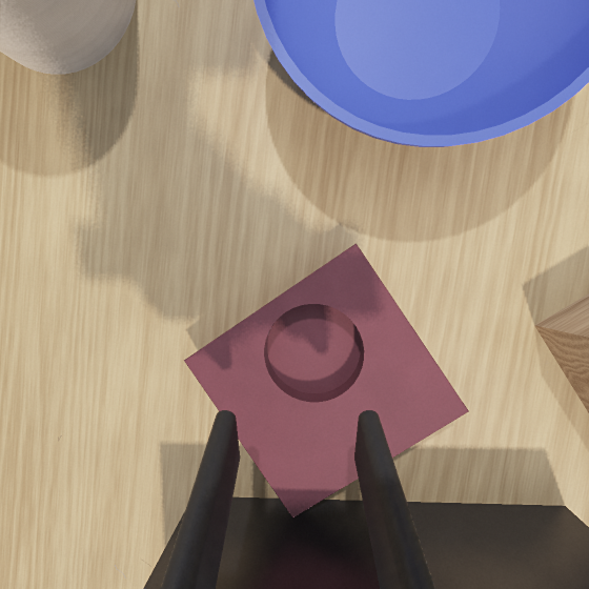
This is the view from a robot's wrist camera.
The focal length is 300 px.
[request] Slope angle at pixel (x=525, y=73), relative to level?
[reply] 42°.
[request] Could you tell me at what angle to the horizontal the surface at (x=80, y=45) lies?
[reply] 86°.
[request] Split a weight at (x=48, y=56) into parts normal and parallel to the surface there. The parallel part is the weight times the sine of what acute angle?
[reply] 86°.
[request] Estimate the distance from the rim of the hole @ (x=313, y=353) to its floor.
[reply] 9 mm.
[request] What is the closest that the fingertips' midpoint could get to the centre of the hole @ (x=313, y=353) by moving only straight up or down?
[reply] 18 mm.
